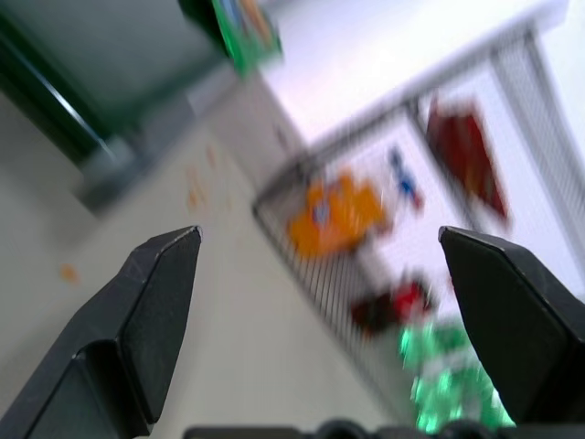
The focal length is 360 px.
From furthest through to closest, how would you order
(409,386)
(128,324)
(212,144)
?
(409,386) → (212,144) → (128,324)

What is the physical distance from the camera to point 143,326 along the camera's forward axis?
6.6cm

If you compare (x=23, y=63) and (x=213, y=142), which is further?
(x=213, y=142)

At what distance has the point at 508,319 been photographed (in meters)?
0.07

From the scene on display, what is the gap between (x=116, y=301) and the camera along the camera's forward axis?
0.07 meters

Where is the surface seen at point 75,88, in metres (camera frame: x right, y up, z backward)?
(-0.089, 0.055, -0.146)

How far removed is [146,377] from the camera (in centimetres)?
6.6

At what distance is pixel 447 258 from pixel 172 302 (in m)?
0.08

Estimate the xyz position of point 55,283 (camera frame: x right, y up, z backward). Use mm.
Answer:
(-109, -29, -164)

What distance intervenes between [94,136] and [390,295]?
406mm

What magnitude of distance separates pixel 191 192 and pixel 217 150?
0.09 metres

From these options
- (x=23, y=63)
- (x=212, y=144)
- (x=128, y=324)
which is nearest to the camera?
(x=128, y=324)

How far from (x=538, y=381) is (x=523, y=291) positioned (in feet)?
0.05

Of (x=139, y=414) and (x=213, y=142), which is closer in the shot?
(x=139, y=414)

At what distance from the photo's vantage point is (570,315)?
0.204 feet

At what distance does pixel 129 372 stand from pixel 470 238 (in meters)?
0.08

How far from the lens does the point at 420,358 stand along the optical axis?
1.987 ft

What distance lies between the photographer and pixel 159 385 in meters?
0.07

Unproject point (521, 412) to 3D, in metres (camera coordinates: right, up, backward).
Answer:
(0.045, -0.038, -0.070)

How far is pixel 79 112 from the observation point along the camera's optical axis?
0.462 feet

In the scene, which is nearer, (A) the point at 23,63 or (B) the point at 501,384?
(B) the point at 501,384

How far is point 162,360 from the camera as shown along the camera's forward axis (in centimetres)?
7.3
